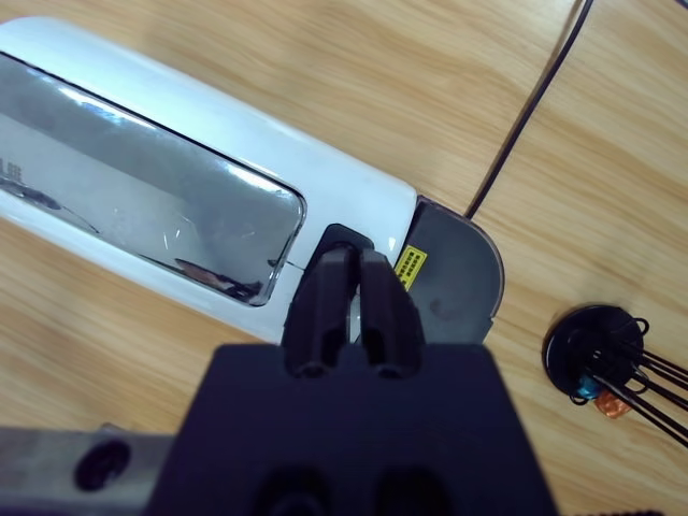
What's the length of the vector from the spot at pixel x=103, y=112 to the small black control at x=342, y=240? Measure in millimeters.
101 mm
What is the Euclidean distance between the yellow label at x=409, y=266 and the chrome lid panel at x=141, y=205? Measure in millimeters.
126 mm
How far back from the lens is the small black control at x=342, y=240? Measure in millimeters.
121 mm
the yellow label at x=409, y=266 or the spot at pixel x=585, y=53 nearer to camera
the yellow label at x=409, y=266
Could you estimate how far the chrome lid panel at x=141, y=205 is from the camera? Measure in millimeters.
121 mm
